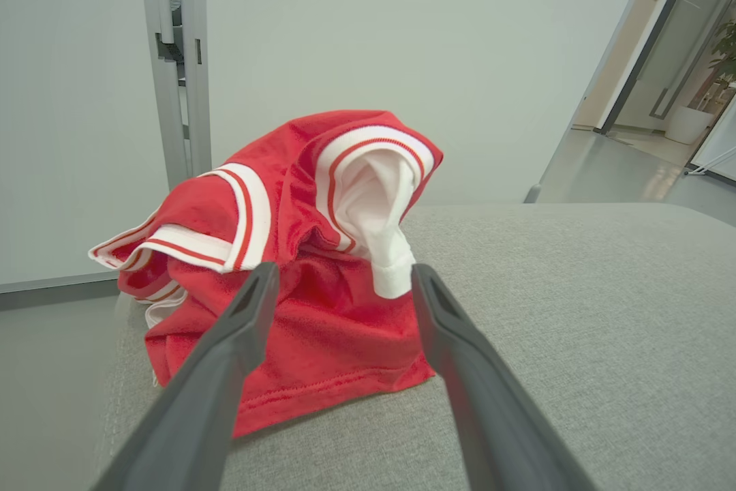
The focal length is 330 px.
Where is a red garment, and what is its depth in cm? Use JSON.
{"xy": [300, 206], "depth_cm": 18.1}
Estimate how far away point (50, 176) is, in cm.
53.4
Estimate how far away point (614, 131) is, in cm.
335.3
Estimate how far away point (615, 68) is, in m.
2.947
